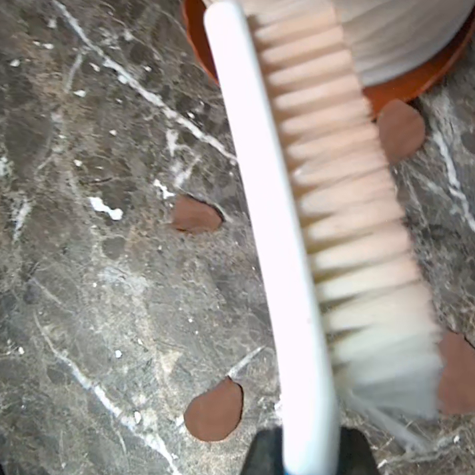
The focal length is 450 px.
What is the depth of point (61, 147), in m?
0.345
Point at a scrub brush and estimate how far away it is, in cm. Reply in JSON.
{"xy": [347, 294], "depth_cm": 8.5}
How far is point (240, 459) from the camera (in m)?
0.274
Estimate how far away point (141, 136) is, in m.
0.338
